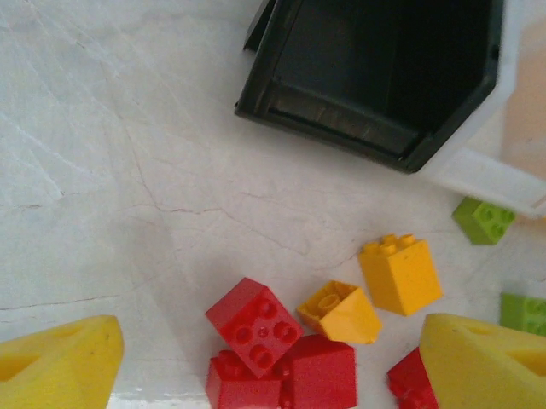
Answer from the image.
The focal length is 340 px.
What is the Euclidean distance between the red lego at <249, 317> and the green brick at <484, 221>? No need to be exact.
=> Around 8 in, point to point.
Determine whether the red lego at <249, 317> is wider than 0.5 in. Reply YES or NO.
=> YES.
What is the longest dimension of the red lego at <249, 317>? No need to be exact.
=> I make the red lego at <249, 317> about 2 in.
